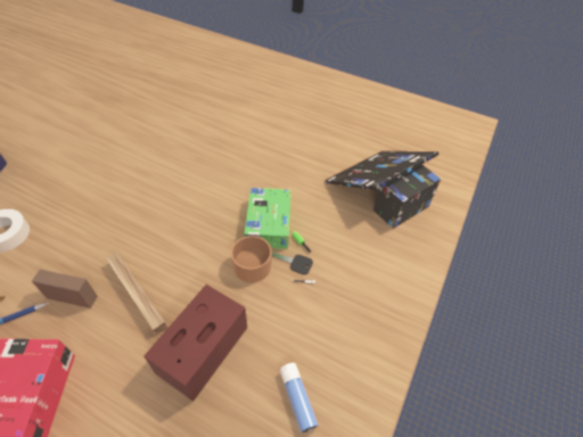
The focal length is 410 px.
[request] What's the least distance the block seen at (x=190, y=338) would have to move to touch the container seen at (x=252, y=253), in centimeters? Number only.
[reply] 4.7
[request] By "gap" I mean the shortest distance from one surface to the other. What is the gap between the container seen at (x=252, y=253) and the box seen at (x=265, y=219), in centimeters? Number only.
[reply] 0.5
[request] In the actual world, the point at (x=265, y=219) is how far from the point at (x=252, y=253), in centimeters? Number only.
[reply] 4.9
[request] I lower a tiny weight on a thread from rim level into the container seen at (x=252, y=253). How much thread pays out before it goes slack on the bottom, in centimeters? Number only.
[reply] 2.5
